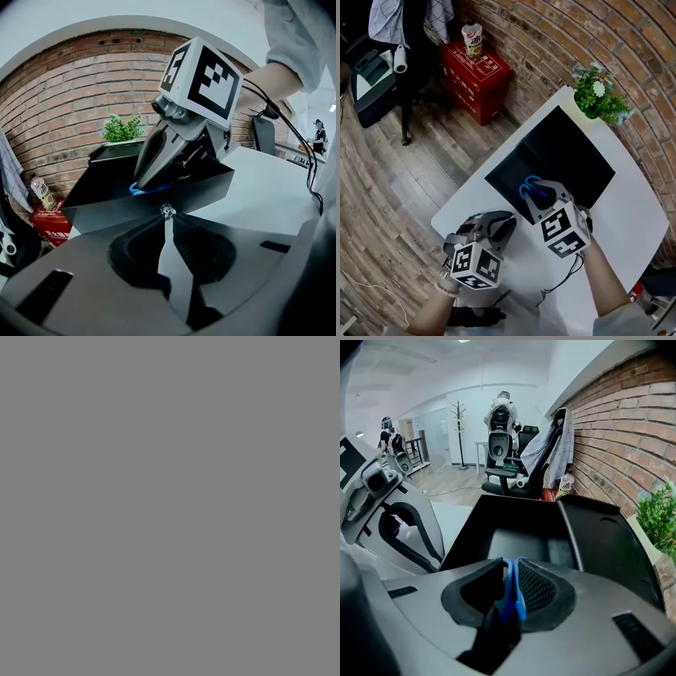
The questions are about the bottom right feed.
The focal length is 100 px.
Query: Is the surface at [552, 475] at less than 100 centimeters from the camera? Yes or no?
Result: Yes
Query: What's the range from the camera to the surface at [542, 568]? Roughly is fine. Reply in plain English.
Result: Around 7 centimeters.
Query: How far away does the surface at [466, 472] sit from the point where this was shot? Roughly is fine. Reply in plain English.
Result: The depth is 217 centimeters.
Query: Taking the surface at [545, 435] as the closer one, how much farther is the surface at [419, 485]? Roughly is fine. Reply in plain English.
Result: Roughly 98 centimeters.
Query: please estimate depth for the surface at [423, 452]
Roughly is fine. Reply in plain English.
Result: Somewhere near 233 centimeters.
